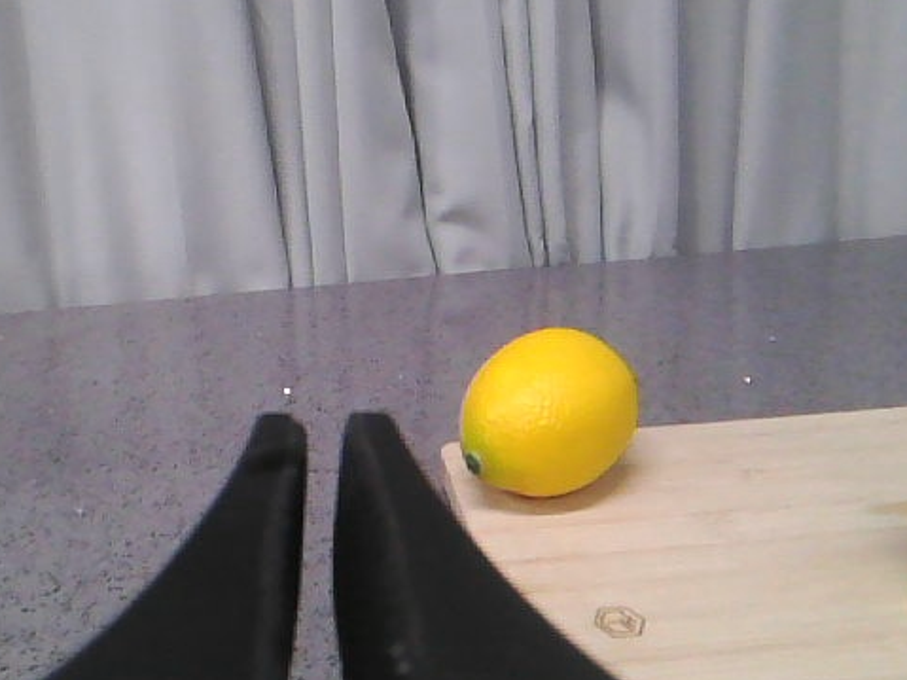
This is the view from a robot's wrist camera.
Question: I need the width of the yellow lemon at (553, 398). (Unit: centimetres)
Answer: That'd be about 7.4 cm.

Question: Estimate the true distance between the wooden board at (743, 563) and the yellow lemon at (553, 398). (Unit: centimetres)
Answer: roughly 9.0 cm

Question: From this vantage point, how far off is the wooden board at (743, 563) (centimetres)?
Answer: Approximately 35.9 cm.

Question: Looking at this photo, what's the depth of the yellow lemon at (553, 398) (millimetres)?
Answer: 387 mm from the camera.

